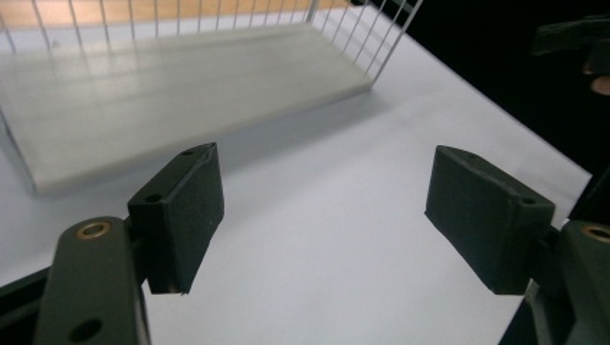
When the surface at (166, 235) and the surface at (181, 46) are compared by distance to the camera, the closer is the surface at (166, 235).
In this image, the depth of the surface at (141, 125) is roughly 10.6in.
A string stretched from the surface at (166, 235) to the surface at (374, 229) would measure 9.8in.
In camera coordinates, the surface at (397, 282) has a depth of 10.6in.
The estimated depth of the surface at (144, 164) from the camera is 10.4in.
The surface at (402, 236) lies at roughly 11.9in from the camera.
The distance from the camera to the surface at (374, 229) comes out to 11.7in.
